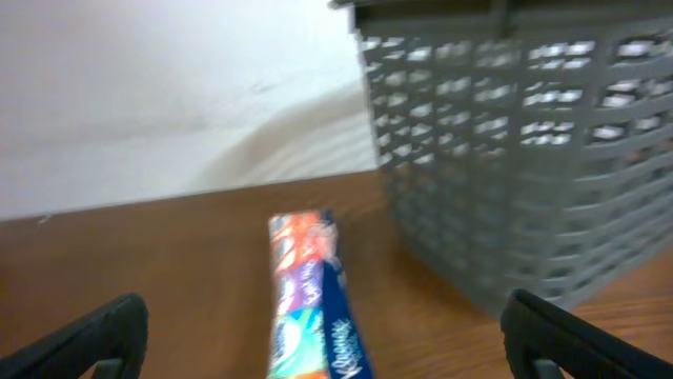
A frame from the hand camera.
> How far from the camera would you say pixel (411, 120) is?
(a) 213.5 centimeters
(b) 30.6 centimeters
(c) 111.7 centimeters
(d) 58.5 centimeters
b
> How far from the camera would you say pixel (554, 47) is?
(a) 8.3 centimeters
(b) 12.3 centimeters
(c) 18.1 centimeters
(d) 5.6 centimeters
c
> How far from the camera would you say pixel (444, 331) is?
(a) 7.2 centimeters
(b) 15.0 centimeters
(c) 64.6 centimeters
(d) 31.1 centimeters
d
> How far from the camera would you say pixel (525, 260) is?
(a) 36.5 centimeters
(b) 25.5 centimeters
b
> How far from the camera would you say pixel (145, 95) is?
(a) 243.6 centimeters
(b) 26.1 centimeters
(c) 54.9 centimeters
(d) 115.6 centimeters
c
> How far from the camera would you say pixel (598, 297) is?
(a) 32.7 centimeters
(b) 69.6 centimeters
a
